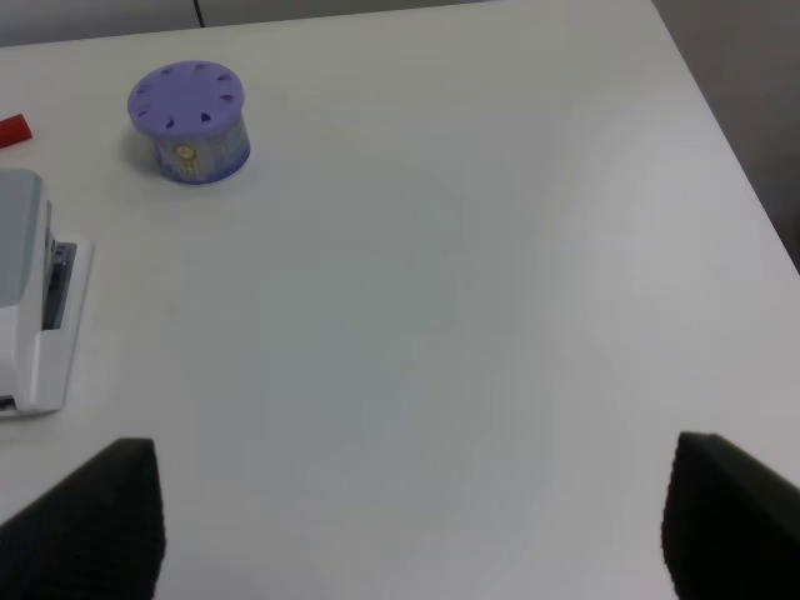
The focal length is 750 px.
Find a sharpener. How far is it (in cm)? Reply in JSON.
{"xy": [43, 268], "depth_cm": 43.0}
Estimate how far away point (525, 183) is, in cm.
51.8
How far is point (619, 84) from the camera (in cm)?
57.4
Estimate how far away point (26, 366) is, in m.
0.400
